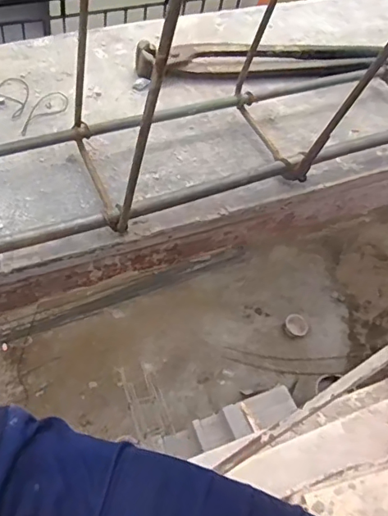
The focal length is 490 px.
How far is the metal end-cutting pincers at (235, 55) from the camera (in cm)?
43.4
